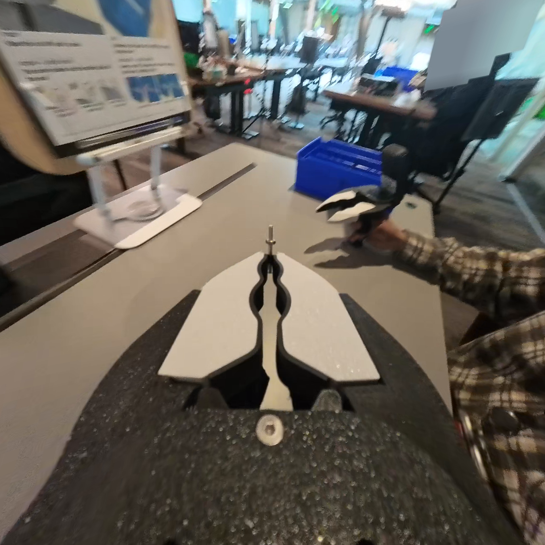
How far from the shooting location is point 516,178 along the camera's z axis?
311.1cm

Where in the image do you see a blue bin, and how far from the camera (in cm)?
(339,169), 59.3 cm

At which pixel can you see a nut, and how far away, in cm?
(270, 241), 15.3 cm

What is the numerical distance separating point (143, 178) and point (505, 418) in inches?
100.06

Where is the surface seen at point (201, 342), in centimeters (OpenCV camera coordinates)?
(-2.3, 2.2, 7.3)

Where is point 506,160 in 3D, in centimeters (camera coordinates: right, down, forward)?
(382.3, -182.5, 373.5)

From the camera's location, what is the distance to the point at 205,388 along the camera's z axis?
6.0 centimetres

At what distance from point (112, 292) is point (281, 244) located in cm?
32.5

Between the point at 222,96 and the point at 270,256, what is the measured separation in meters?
5.91

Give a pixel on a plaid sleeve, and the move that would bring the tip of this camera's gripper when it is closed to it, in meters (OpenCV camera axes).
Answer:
[471,271], offset (0.396, 0.008, 0.310)

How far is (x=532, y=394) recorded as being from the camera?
31.0 centimetres

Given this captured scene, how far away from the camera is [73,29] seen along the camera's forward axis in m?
0.29

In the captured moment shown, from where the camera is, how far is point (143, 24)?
1.197ft

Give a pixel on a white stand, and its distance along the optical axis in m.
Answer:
(138,217), 0.496 m

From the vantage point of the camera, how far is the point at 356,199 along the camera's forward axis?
1.528ft

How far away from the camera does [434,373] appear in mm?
338

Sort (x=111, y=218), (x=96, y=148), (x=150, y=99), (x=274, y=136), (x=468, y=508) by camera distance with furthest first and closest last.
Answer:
(x=274, y=136)
(x=111, y=218)
(x=150, y=99)
(x=96, y=148)
(x=468, y=508)

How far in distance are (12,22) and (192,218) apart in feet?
1.09

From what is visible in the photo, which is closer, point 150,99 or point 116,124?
point 116,124

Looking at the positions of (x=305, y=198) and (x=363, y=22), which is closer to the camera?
(x=305, y=198)

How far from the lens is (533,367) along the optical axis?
0.32m

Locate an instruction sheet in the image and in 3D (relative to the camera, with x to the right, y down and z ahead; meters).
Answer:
(91, 88), at (-0.256, -0.260, 0.323)
